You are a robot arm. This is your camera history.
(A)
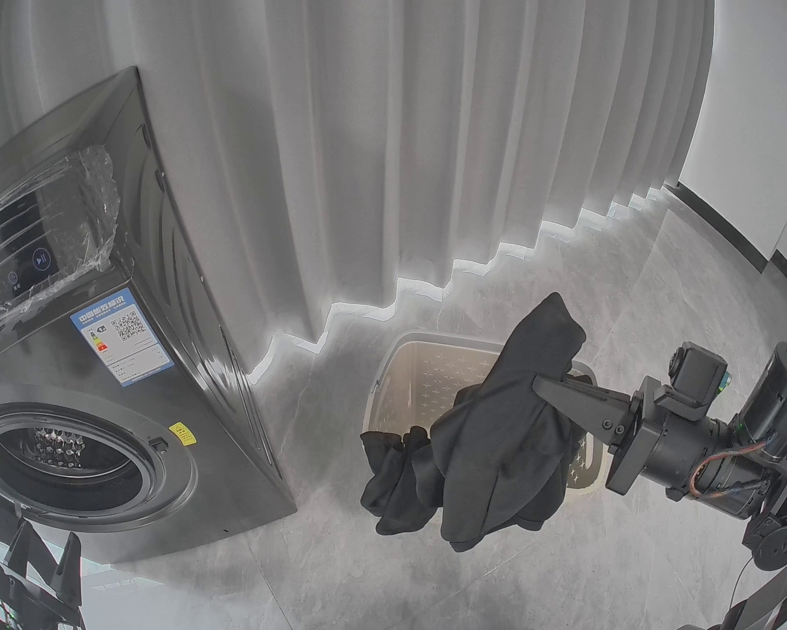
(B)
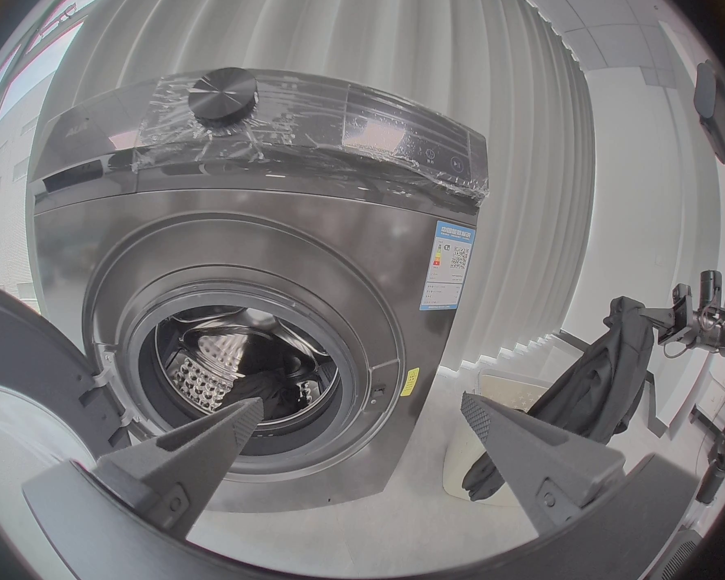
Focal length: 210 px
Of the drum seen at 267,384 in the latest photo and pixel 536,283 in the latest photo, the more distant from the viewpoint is pixel 536,283 in the latest photo.
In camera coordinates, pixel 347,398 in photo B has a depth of 0.282 m.
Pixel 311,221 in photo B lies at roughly 0.187 m from the camera.
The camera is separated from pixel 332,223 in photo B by 0.194 m.
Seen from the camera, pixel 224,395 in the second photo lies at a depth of 0.442 m.
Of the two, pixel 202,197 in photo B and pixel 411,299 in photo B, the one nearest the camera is pixel 202,197 in photo B.
